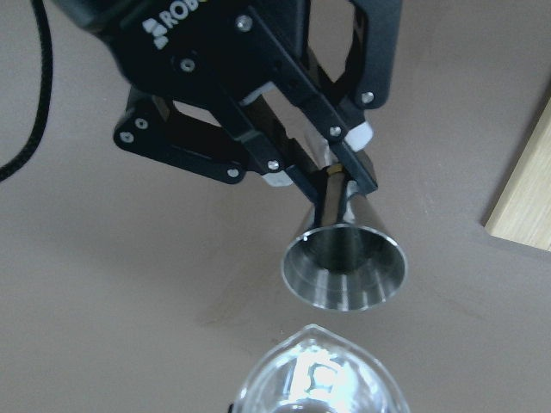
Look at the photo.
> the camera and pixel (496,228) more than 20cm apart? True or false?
True.
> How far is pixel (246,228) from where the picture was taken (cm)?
47.0cm.
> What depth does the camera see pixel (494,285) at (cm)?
46.1cm.
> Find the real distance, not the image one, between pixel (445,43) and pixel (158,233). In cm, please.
37.1cm.
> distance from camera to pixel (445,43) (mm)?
369mm.
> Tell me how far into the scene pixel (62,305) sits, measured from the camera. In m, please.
0.549m.
